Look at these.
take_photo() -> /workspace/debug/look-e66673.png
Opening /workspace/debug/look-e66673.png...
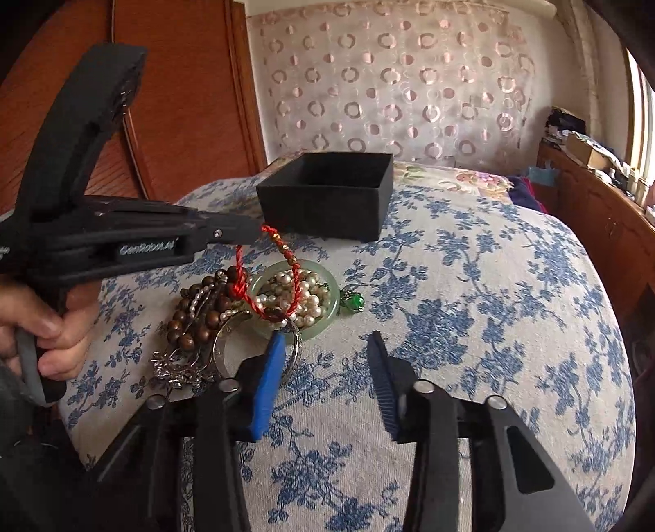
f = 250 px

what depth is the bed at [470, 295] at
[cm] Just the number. 18
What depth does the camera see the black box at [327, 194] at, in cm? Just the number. 22
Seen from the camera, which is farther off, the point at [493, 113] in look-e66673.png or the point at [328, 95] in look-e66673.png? point at [328, 95] in look-e66673.png
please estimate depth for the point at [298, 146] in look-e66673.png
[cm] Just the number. 213
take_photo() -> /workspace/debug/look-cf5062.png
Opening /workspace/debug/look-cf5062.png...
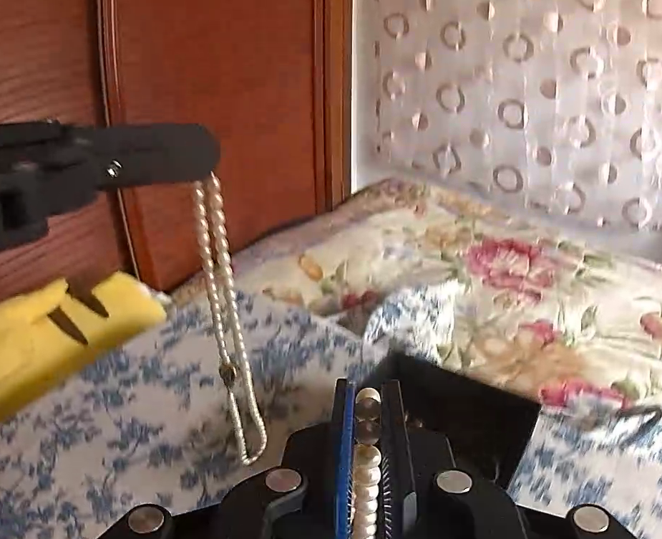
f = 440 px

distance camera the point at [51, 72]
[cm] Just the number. 70
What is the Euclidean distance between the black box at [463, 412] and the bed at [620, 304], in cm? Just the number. 89
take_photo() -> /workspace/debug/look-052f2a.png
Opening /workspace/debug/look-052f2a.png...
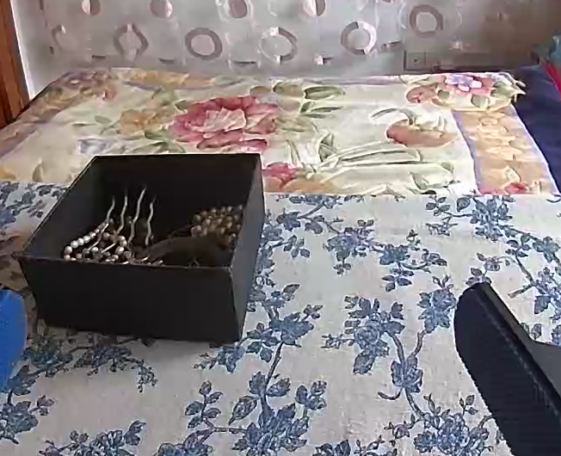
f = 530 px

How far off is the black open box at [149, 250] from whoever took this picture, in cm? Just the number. 34
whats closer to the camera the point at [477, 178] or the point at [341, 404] point at [341, 404]
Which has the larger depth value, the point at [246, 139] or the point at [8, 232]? point at [246, 139]
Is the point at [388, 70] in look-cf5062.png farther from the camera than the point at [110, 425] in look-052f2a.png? Yep.
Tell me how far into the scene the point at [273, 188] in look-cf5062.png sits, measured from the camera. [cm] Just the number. 131
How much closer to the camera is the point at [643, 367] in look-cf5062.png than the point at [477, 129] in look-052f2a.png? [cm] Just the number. 42
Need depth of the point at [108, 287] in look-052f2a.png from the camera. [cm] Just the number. 28
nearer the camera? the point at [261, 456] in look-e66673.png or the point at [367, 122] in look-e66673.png point at [261, 456] in look-e66673.png
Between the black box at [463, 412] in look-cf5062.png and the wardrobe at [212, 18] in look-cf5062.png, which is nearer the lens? black box
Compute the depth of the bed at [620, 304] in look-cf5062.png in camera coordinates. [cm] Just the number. 95
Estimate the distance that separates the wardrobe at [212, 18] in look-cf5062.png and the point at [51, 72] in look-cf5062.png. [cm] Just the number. 42
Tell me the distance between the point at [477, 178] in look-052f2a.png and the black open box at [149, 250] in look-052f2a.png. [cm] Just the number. 79
